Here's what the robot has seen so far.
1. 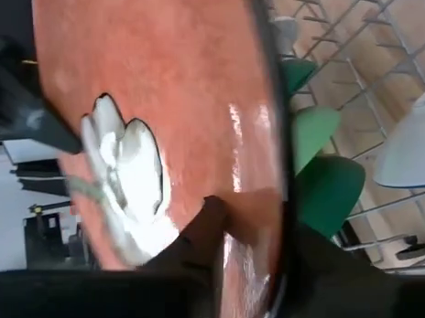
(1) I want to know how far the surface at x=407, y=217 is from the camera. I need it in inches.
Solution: 13.8 inches.
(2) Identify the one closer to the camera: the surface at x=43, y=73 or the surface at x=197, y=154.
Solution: The surface at x=197, y=154.
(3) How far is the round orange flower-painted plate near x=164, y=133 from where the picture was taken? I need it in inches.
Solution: 5.0 inches.
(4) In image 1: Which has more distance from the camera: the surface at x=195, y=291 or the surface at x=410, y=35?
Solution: The surface at x=410, y=35.
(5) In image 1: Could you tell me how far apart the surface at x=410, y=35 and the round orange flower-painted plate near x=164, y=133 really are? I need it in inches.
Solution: 13.3 inches.
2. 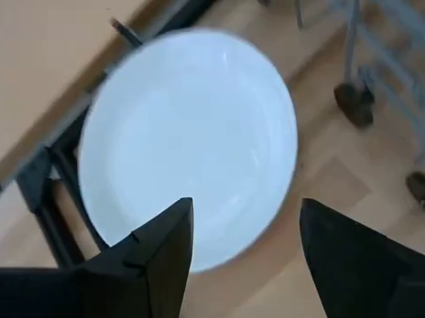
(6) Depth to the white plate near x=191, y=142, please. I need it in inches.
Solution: 12.0 inches.
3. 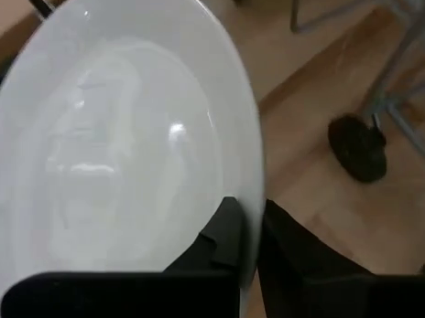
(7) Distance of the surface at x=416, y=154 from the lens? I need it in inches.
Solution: 7.5 inches.
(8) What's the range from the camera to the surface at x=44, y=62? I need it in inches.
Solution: 6.4 inches.
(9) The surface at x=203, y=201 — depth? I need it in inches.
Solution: 4.9 inches.
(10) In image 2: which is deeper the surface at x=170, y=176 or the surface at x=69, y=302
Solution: The surface at x=170, y=176.
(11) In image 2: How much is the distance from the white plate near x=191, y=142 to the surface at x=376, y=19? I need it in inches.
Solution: 8.4 inches.
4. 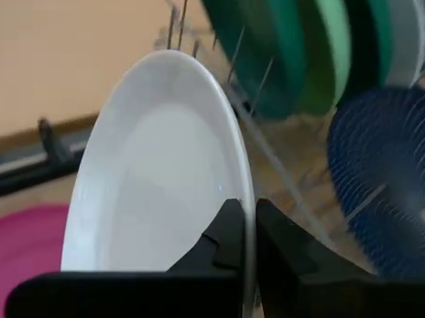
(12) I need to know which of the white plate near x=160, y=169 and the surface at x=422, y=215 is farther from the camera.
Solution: The surface at x=422, y=215.
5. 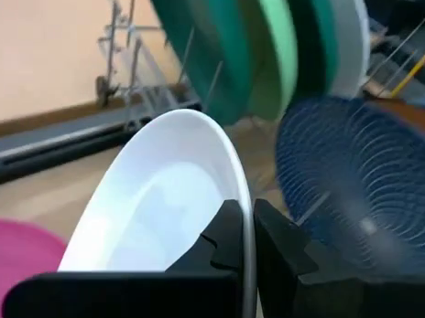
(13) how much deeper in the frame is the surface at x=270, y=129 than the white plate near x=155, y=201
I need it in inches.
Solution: 12.6 inches.
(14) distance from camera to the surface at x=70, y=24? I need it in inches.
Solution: 22.2 inches.
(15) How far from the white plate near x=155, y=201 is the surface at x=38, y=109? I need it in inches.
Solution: 11.9 inches.
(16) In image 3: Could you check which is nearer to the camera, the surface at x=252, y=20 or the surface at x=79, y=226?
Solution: The surface at x=79, y=226.
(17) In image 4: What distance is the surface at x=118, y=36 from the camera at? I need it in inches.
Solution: 23.2 inches.
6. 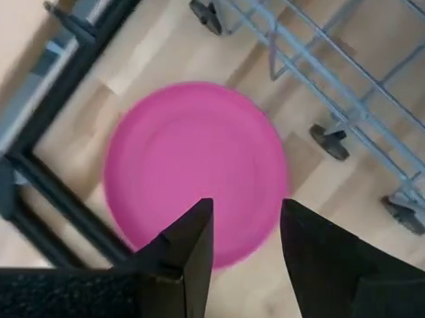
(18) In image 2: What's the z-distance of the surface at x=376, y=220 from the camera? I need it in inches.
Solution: 9.6 inches.
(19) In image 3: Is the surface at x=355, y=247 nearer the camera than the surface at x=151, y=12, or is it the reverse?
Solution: The surface at x=151, y=12.
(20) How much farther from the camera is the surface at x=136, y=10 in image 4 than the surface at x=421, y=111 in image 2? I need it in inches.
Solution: 16.9 inches.
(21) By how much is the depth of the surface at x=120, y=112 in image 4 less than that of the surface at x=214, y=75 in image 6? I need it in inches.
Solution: 4.6 inches.
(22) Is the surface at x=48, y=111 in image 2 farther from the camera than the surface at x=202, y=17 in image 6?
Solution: Yes.
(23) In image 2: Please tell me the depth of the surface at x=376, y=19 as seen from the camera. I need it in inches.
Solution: 11.1 inches.
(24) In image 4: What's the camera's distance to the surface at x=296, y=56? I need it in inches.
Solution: 10.6 inches.
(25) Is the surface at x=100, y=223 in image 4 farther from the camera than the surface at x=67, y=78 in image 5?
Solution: No.
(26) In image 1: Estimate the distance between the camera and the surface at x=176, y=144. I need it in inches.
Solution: 4.7 inches.
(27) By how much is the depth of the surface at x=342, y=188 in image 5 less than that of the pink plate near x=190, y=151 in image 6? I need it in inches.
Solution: 3.4 inches.
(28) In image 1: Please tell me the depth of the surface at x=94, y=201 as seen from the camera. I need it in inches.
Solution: 7.8 inches.
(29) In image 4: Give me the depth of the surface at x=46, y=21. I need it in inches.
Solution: 22.5 inches.
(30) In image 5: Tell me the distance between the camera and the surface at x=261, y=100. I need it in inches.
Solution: 13.6 inches.
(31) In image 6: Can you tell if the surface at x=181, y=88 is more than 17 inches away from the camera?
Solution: No.
